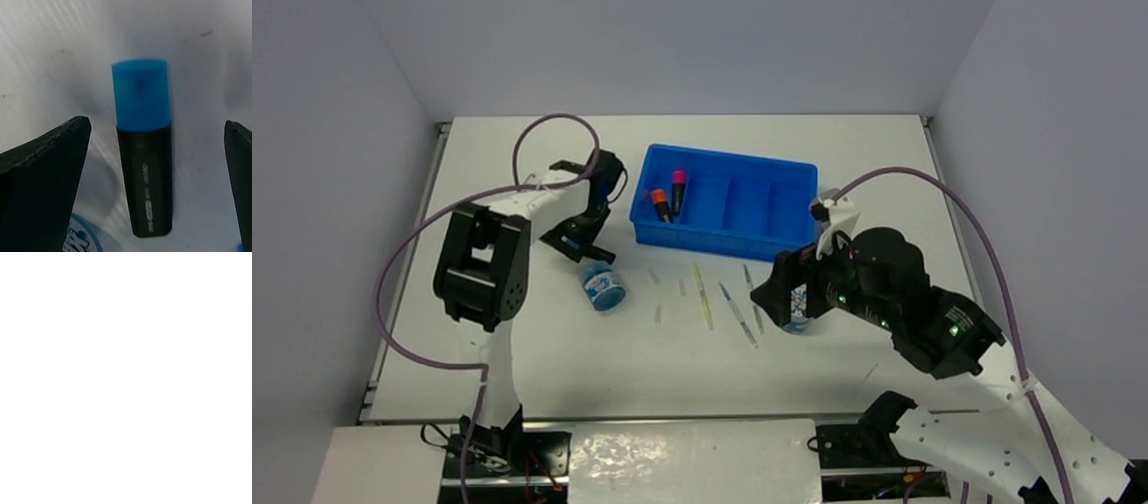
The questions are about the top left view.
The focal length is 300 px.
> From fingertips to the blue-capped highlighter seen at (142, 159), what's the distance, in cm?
1.9 centimeters
